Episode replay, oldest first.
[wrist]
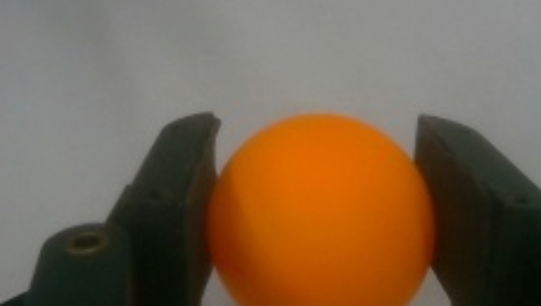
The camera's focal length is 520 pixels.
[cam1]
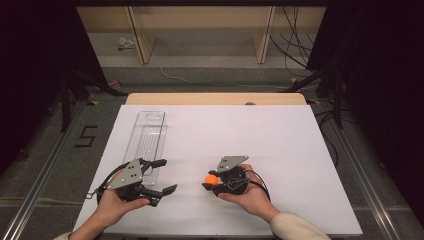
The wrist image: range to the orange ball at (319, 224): 2.6 inches.
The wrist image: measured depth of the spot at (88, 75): 7.0 inches.
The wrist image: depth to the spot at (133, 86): 6.9 inches.
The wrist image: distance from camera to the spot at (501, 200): 2.7 inches.
